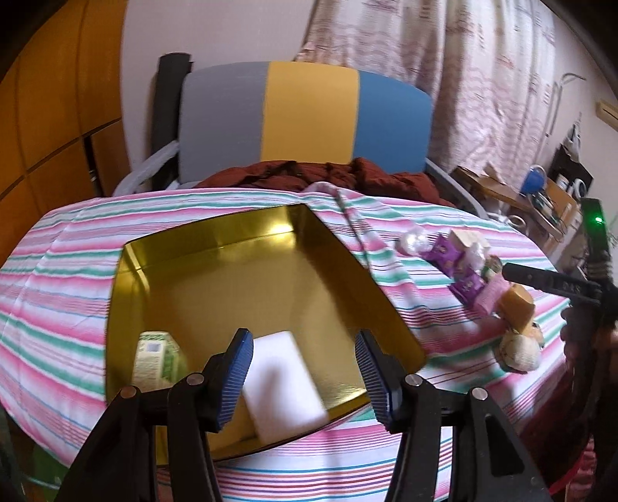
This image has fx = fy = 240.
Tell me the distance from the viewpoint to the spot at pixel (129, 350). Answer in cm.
Around 20 cm
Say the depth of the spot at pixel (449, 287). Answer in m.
Around 0.34 m
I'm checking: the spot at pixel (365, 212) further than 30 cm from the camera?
Yes
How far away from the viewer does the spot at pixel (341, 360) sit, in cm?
Around 23 cm
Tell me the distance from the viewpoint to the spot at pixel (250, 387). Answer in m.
Around 0.18 m
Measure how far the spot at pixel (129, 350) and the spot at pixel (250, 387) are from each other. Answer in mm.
Around 148 mm
